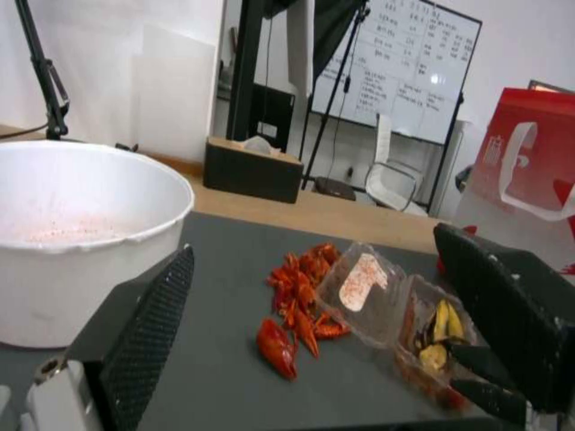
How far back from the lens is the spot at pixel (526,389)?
About 0.076 metres.
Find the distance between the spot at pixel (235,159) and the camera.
About 0.661 metres.
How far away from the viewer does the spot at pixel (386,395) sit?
About 0.312 metres.
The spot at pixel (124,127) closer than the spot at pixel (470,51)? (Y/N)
Y.
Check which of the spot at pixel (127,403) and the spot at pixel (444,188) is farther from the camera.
The spot at pixel (444,188).
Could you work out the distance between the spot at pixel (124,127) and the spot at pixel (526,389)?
About 0.814 metres.
